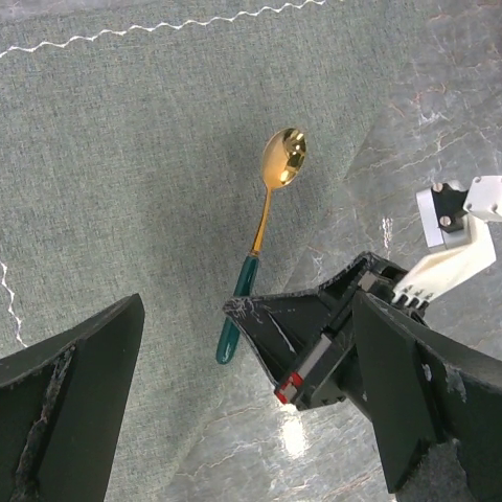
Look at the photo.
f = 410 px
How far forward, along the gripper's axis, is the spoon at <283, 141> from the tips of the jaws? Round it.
Roughly 17 cm ahead of the tips.
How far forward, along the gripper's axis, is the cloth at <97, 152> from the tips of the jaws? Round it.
Roughly 19 cm ahead of the tips.
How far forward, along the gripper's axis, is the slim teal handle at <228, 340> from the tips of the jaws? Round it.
Roughly 7 cm ahead of the tips.
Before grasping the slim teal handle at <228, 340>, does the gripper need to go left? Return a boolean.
True
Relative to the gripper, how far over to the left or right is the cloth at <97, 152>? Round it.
12 cm to the left.
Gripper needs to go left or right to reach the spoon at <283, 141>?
Easy: right.
